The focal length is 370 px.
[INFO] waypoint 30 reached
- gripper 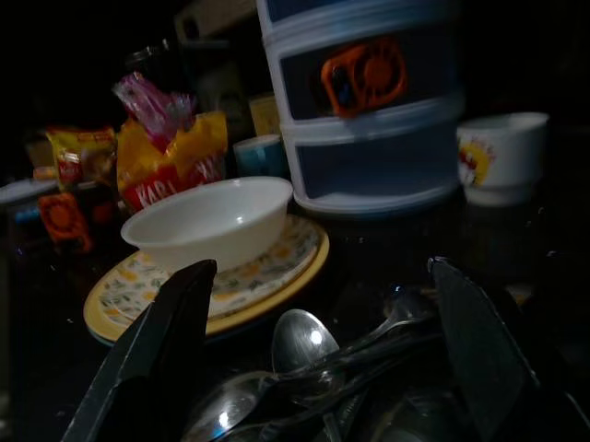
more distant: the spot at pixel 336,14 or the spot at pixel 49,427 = the spot at pixel 336,14
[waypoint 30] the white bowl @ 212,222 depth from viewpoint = 0.41 m
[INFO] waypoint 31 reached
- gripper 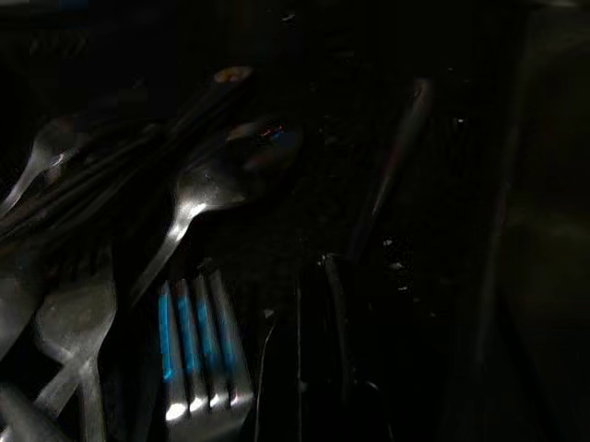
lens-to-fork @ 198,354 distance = 0.09 m
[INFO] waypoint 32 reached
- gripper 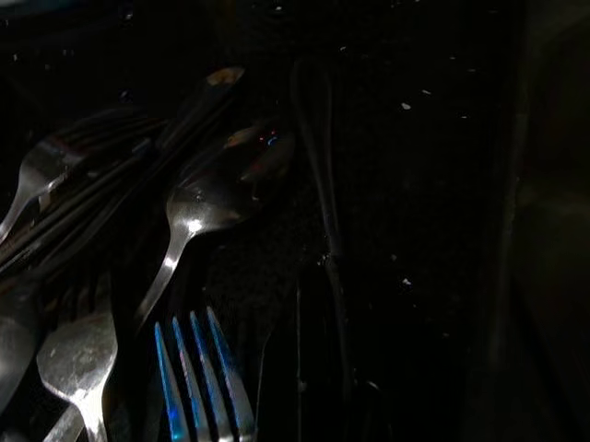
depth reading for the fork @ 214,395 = 0.08 m
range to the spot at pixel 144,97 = 0.19 m
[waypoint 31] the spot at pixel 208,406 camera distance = 0.08 m
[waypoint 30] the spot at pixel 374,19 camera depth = 0.37 m
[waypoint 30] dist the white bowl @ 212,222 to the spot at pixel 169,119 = 0.17 m
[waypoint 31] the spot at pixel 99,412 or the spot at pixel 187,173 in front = the spot at pixel 99,412
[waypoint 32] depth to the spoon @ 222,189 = 0.12 m
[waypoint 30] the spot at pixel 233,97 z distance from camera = 0.72 m
